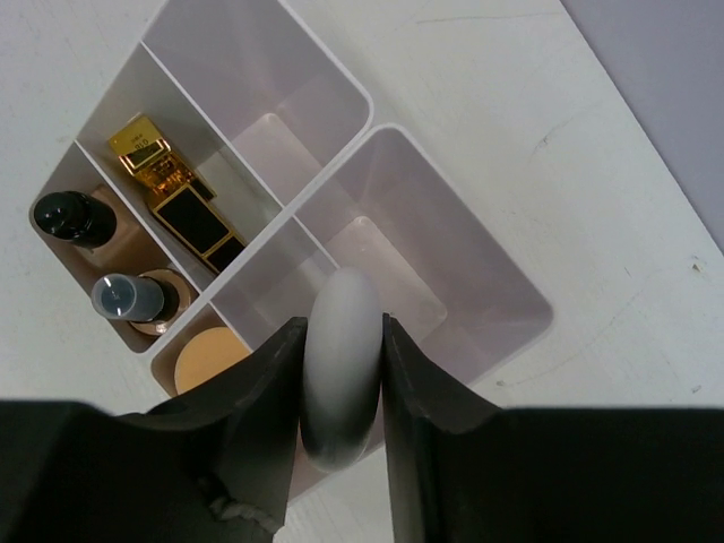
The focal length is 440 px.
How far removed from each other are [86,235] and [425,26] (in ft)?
0.834

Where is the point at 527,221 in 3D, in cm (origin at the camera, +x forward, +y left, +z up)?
(29.6, -11.1, 3.8)

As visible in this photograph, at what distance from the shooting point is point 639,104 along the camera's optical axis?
29.9 centimetres

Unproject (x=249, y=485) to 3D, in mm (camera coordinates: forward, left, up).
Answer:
(70, 18, -33)

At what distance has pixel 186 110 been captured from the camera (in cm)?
22.3

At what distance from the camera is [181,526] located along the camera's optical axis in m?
0.053

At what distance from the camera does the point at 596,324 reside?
29.2cm

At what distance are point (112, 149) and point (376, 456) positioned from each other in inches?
8.85

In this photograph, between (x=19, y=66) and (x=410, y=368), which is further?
(x=19, y=66)

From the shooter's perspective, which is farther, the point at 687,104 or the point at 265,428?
the point at 687,104

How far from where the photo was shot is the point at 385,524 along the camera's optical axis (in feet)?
0.897

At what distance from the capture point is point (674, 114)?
280mm

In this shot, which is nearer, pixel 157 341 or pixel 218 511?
pixel 218 511

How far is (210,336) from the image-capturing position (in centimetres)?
20.1

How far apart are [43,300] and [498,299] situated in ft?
0.902

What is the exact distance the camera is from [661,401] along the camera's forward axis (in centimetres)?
28.9

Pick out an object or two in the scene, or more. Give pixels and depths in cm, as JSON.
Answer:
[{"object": "tan sponge", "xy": [209, 360], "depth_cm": 20.0}, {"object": "white box", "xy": [533, 312], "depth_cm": 16.2}]

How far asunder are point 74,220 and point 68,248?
4.0 centimetres
